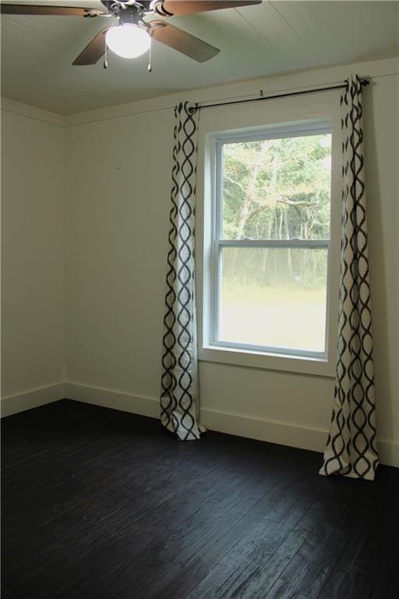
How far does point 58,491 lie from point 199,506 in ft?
2.69

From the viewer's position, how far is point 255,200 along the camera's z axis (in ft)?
12.4

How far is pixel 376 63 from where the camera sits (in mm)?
3154

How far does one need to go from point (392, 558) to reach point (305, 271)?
1.90m

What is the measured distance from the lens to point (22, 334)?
439cm

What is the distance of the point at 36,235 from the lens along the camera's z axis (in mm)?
4469

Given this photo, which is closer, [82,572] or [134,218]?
[82,572]

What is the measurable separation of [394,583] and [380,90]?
2.72 metres

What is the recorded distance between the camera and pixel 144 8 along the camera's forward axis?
2.27 meters

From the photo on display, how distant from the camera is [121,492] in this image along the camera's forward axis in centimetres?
291

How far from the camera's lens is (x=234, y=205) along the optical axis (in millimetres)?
3881

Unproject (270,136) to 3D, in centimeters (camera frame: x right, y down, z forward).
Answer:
(51, -119, 369)

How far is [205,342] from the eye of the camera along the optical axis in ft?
12.9

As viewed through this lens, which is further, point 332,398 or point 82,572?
point 332,398

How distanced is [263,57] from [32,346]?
9.82 feet

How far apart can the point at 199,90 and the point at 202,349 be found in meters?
1.96

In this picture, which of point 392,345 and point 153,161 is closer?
point 392,345

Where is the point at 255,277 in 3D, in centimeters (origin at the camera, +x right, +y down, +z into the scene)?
(42, -17, 380)

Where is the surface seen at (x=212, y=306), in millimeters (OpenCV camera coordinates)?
(101, 58, 3973)

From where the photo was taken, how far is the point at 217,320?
157 inches

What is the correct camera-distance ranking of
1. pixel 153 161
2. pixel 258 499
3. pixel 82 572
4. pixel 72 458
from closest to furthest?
pixel 82 572 → pixel 258 499 → pixel 72 458 → pixel 153 161

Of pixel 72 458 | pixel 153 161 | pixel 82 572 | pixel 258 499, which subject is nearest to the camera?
pixel 82 572

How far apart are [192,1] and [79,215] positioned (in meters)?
2.77
